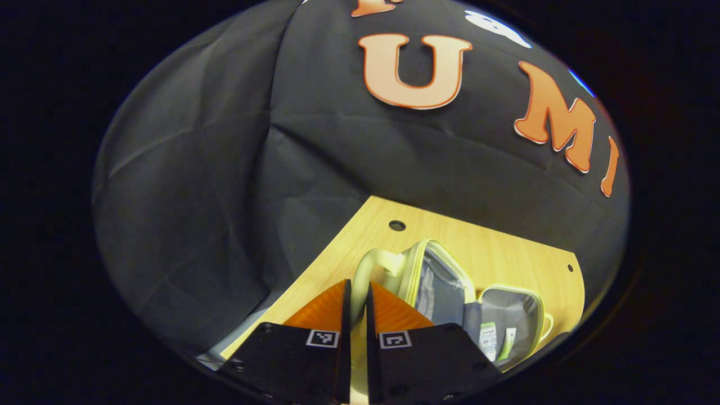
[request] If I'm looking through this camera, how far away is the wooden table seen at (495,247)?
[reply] 0.518 meters
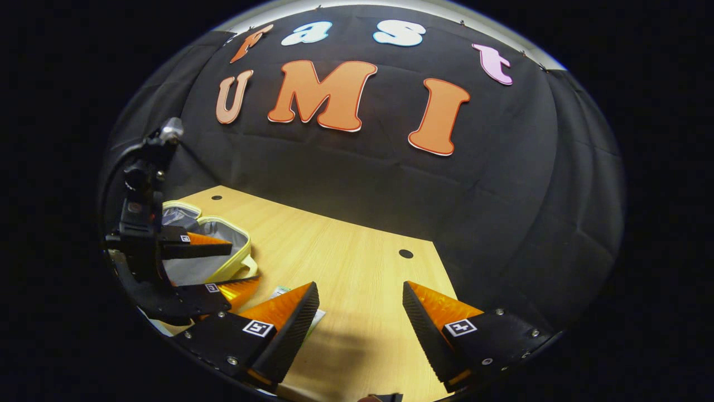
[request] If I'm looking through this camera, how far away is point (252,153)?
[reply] 0.607 meters
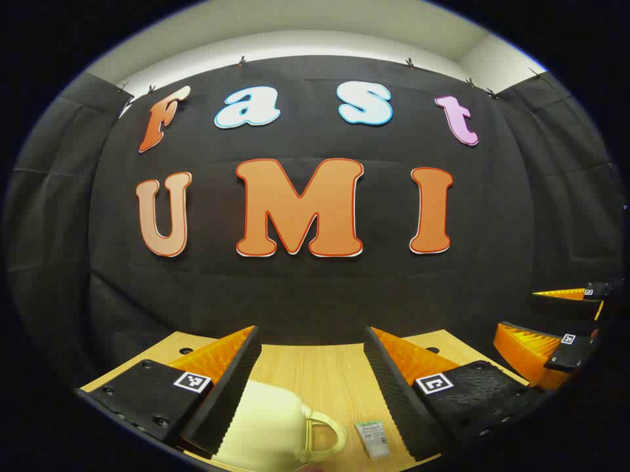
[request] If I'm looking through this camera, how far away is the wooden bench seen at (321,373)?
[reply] 0.514 meters
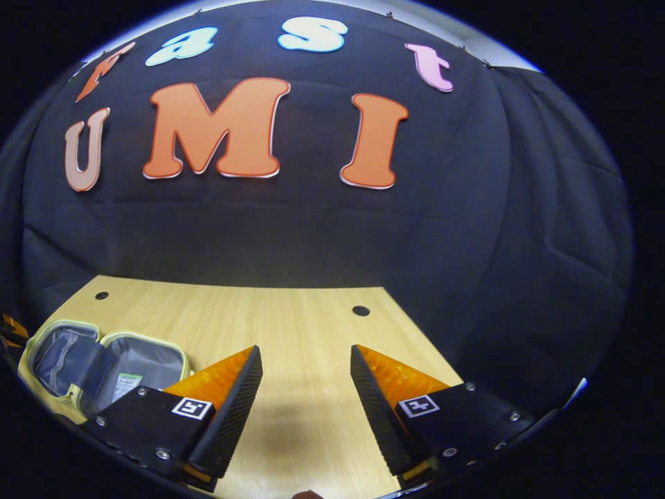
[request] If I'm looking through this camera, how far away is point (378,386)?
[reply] 0.091 meters
